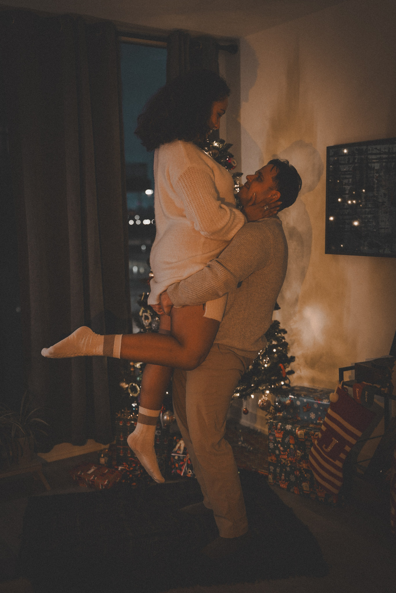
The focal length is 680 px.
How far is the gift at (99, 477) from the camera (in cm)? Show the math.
Opposite edges: (69, 471), (118, 480)
Actual span ~ 26.2 cm
Span in pixels = sqrt((118 - 69)**2 + (480 - 471)**2) = 50 px
Distance from the camera = focal length * actual span / span in pixels = 680 * 26.2 / 50 = 356.3 cm
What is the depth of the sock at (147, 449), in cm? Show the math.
Opposite edges: (151, 409), (155, 481)
Actual span ~ 32.1 cm
Span in pixels = sqrt((155 - 151)**2 + (481 - 409)**2) = 72 px
Distance from the camera = focal length * actual span / span in pixels = 680 * 32.1 / 72 = 303.2 cm
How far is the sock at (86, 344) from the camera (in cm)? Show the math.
Opposite edges: (41, 350), (120, 351)
Actual span ~ 32.8 cm
Span in pixels = sqrt((120 - 41)**2 + (351 - 350)**2) = 79 px
Distance from the camera = focal length * actual span / span in pixels = 680 * 32.8 / 79 = 282.3 cm
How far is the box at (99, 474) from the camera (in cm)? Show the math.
Opposite edges: (70, 471), (118, 480)
Actual span ~ 26.1 cm
Span in pixels = sqrt((118 - 70)**2 + (480 - 471)**2) = 49 px
Distance from the camera = focal length * actual span / span in pixels = 680 * 26.1 / 49 = 362.2 cm
